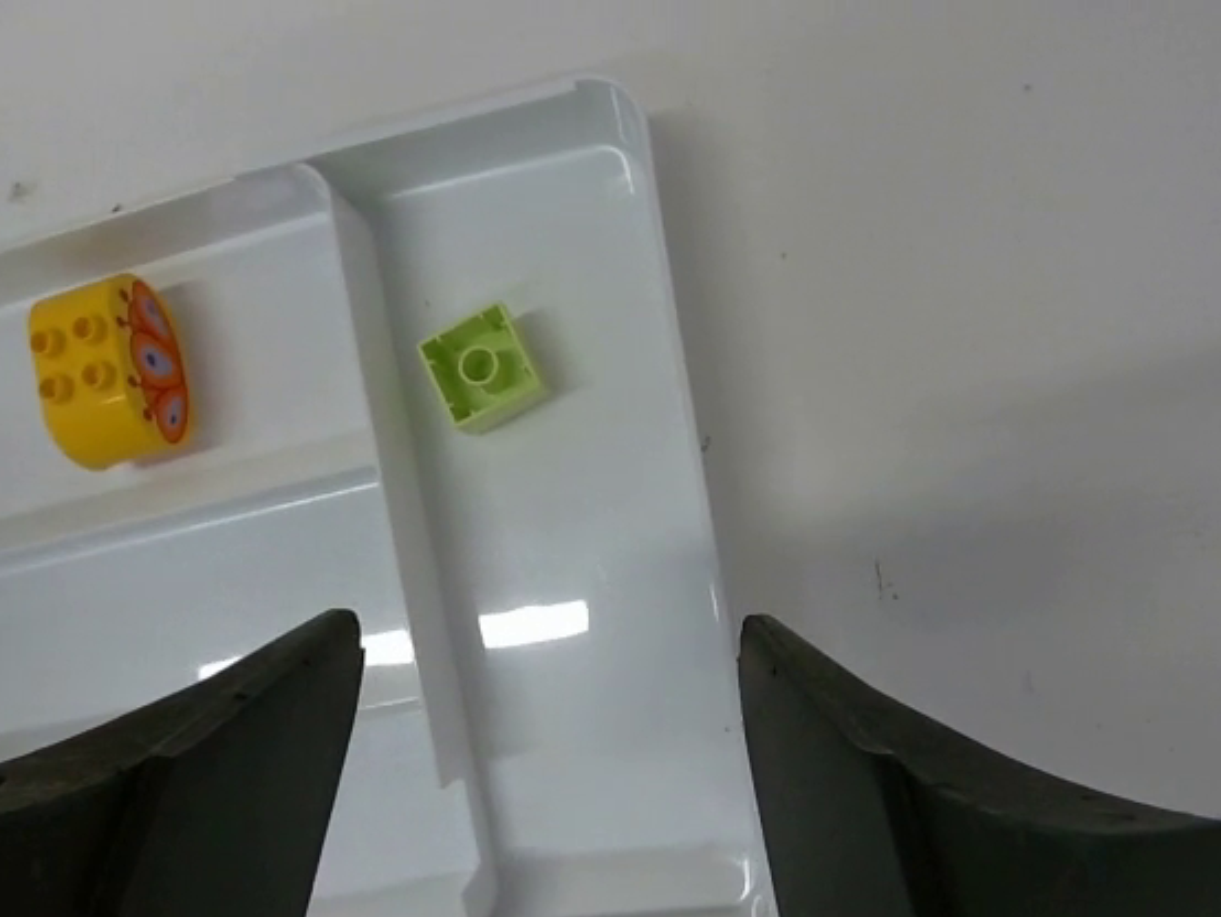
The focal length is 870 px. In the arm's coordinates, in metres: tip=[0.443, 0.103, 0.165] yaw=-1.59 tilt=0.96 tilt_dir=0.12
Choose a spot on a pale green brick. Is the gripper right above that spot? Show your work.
Pale green brick: pixel (479, 367)
Going straight down, the gripper lands at: (644, 612)
Offset right in the picture ~ -0.053 m
Offset up in the picture ~ 0.081 m
Picture right, in the arm's axes = (cos(yaw), sin(yaw)) = (cos(-1.59), sin(-1.59)) = (-0.019, -1.000)
Picture up, in the arm's axes = (-sin(yaw), cos(yaw)) = (1.000, -0.019)
Move = offset right * picture right + offset up * picture up = -0.053 * (-0.019, -1.000) + 0.081 * (1.000, -0.019) = (0.082, 0.051) m
Goal = tip + move = (0.443, 0.103) + (0.082, 0.051) = (0.525, 0.154) m
Distance to move = sqrt(0.082**2 + 0.051**2) = 0.097 m
Lined up (within 0.02 m)? 0.097 >= 0.02, so no
